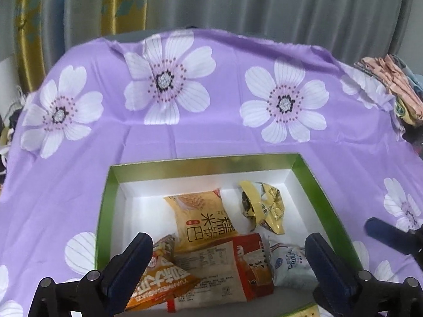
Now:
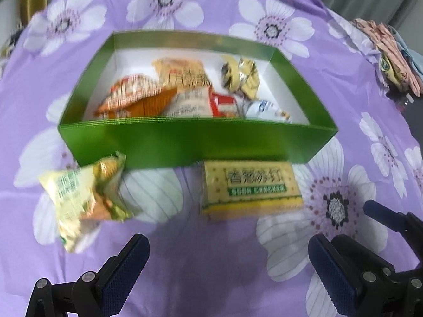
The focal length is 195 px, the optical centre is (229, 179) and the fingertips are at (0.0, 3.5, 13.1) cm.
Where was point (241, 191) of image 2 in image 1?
out of view
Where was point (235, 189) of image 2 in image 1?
out of view
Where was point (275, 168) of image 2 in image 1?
out of view
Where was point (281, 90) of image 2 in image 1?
[304, 202]
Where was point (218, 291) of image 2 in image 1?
out of view
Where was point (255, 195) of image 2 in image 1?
out of view
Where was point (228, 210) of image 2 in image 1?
out of view
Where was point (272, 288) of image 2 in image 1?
out of view
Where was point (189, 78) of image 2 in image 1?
[209, 227]
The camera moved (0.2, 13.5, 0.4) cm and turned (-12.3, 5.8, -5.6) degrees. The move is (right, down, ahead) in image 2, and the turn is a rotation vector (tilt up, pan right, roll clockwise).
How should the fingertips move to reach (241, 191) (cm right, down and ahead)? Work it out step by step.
In image 1: out of view, so can't triangulate
Depth ≈ 17.9 cm
Right of the camera = (x − centre x) × depth ÷ focal length = (241 − 229) × 17.9 ÷ 195 = 1.1 cm
Down from the camera = (y − centre y) × depth ÷ focal length = (191 − 179) × 17.9 ÷ 195 = 1.1 cm
From the fingertips = (right, down, depth) − fingertips = (1.1, 1.1, 17.9) − (0.0, 3.5, 13.1) = (1.1, -2.4, 4.8) cm
If I closed now, would that point be between the fingertips? no
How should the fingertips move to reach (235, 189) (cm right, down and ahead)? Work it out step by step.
In image 1: out of view, so can't triangulate
Depth ≈ 17.8 cm
Right of the camera = (x − centre x) × depth ÷ focal length = (235 − 229) × 17.8 ÷ 195 = 0.5 cm
Down from the camera = (y − centre y) × depth ÷ focal length = (189 − 179) × 17.8 ÷ 195 = 0.9 cm
From the fingertips = (right, down, depth) − fingertips = (0.5, 0.9, 17.8) − (0.0, 3.5, 13.1) = (0.5, -2.6, 4.7) cm
If I closed now, would that point be between the fingertips? no
